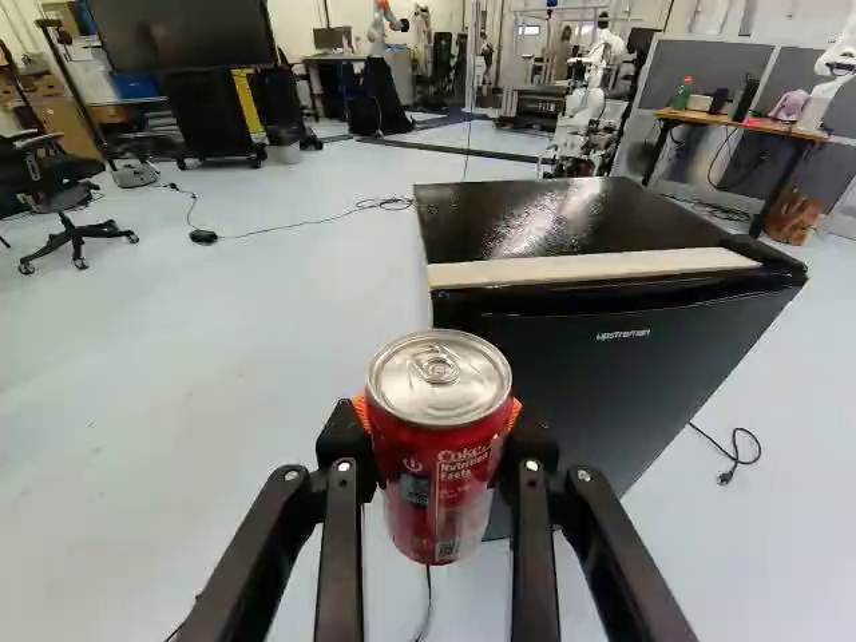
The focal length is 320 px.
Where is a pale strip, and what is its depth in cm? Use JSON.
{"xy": [690, 260], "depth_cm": 41.4}
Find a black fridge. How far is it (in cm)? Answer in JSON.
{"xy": [622, 306], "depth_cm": 38.3}
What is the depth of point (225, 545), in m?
0.834
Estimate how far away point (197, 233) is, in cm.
221.5
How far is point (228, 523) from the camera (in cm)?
87.3
